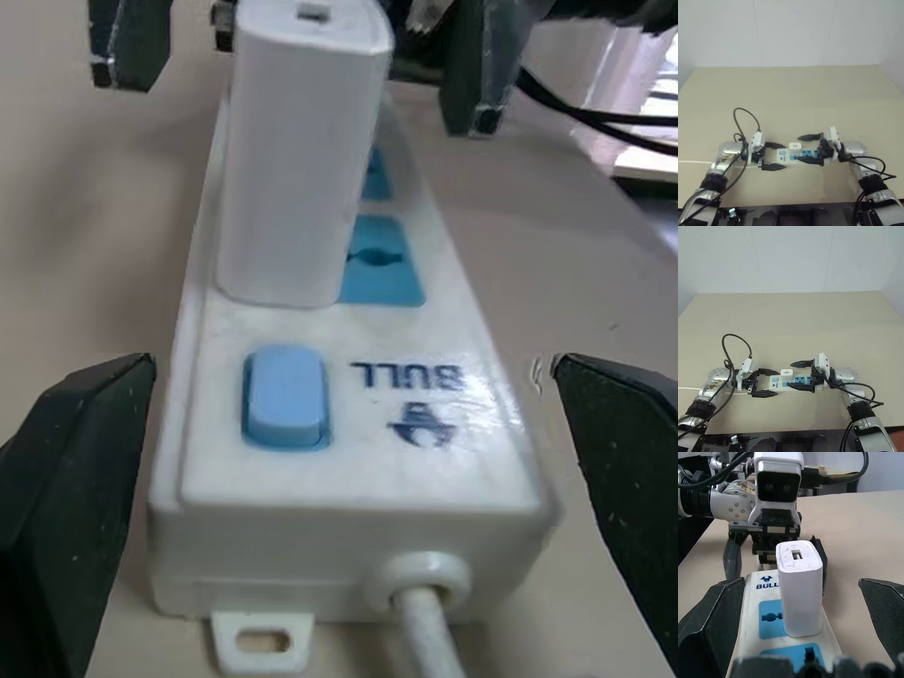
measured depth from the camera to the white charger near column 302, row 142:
9.2 cm
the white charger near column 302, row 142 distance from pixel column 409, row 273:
4.4 cm
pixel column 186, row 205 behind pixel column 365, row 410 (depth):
9.7 cm
